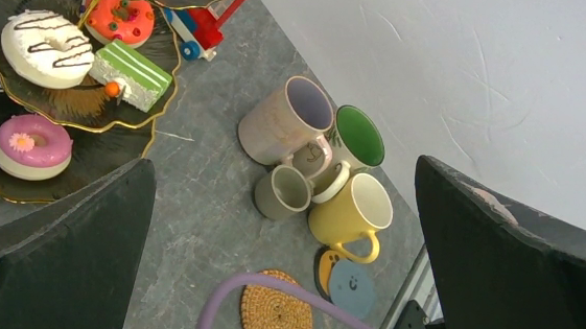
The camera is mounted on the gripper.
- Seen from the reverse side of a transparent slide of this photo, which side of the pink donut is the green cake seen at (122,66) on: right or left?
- Left.
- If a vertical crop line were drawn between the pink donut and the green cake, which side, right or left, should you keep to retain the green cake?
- Right.
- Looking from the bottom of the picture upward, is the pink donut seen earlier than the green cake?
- Yes.
